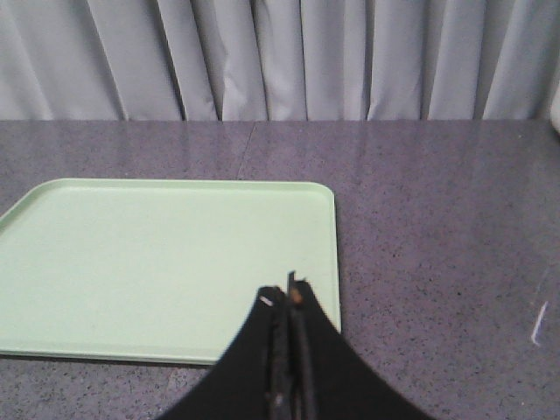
**Question:** I need to know if the point at (408, 329) is closer than 80 centimetres to the camera.
**Answer:** yes

**Question:** Tell me how far into the scene the point at (146, 354) sits, measured from the camera. Round it. Spell it out.
**Answer:** thirty-three centimetres

**Question:** The point at (107, 238) vs the point at (46, 196), which is nearer the lens?
**Answer:** the point at (107, 238)

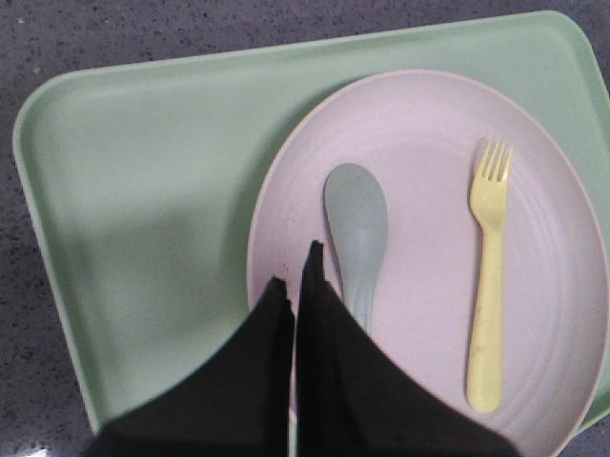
**Question:** I need to know if the point at (565, 129) is closer than 20 centimetres to the camera.
**Answer:** no

**Question:** Tell me how far into the scene the point at (252, 243) sits, measured from the camera. Round it. Spell it out.
**Answer:** twenty-one centimetres

**Question:** The point at (231, 257) vs the point at (455, 347), which is nearer the lens?
**Answer:** the point at (231, 257)

